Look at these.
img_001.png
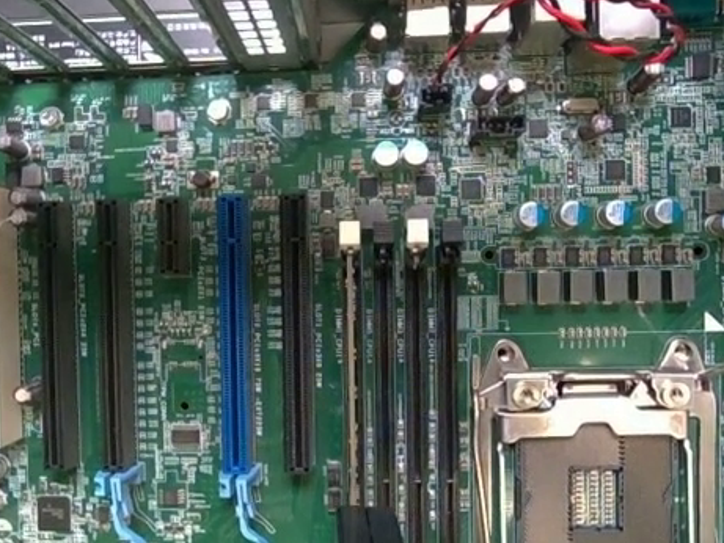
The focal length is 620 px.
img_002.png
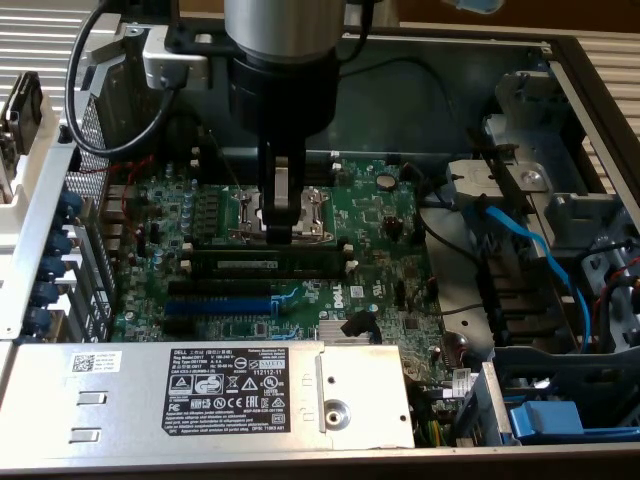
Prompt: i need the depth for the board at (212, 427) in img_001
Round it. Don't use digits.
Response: eight inches

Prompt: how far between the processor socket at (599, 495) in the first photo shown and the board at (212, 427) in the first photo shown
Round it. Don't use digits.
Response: five inches

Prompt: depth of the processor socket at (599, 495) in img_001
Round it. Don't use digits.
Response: eight inches

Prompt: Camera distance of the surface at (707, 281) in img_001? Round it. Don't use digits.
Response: eight inches

